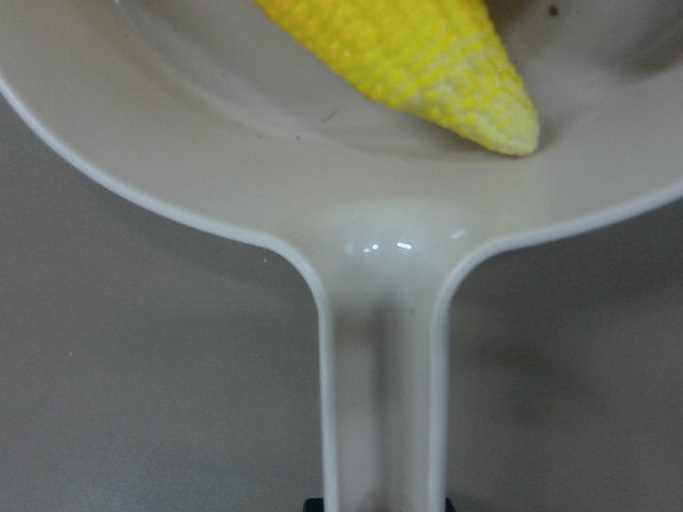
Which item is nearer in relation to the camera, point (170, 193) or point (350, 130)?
point (170, 193)

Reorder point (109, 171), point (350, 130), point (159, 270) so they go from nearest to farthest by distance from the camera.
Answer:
point (109, 171) → point (350, 130) → point (159, 270)

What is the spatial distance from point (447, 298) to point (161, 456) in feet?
0.461

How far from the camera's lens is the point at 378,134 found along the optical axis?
0.165 metres

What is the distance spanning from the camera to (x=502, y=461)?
0.580 ft

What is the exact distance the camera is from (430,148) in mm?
160

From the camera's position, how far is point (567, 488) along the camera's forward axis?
17.4 cm

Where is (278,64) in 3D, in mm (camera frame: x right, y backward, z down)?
(-22, -170, -67)

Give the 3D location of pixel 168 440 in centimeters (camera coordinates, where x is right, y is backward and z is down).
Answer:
(-7.2, -20.6, 7.5)

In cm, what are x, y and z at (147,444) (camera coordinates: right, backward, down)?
(-8.1, -20.8, 7.8)

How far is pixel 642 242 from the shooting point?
0.506ft

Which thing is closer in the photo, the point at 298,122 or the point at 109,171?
the point at 109,171

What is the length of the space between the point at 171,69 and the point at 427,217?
105 millimetres

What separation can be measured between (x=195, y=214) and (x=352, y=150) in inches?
2.45

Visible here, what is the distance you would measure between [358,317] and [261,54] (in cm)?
9.5

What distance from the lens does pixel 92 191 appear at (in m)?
0.191

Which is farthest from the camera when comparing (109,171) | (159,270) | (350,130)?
(159,270)

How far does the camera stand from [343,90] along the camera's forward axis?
0.166 metres

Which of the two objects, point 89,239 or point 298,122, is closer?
point 298,122

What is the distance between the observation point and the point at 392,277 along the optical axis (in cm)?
14.8

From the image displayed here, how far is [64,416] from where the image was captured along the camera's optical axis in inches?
8.44

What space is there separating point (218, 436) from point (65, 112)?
0.132 metres

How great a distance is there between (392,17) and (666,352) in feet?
0.436
